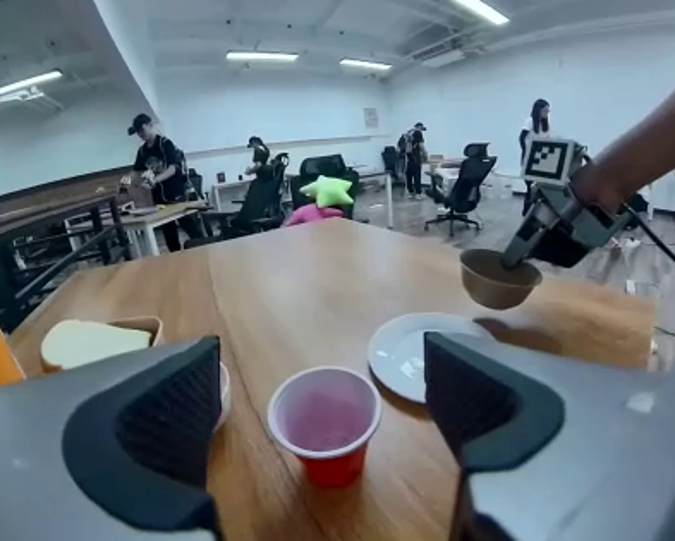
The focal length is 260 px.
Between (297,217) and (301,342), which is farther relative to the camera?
(297,217)

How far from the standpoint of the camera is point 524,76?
3249 mm

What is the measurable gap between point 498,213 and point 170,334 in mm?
4308

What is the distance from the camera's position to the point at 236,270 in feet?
2.035

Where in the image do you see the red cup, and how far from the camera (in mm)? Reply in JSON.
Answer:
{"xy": [325, 419], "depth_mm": 215}

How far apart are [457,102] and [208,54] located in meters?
5.246

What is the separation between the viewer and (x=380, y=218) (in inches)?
156.54

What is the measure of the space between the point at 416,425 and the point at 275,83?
6315mm

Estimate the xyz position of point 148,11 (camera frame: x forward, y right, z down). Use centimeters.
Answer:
(190.0, -265.0, -341.6)

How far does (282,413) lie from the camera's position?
0.610 feet

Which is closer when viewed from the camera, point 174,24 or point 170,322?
point 170,322

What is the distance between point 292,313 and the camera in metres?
0.433

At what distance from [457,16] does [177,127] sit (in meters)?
5.828

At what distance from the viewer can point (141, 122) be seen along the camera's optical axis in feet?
6.019

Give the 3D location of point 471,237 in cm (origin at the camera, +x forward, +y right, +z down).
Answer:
(284.4, 157.3, -33.8)

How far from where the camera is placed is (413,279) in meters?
0.500

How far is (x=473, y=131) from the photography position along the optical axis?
4498mm
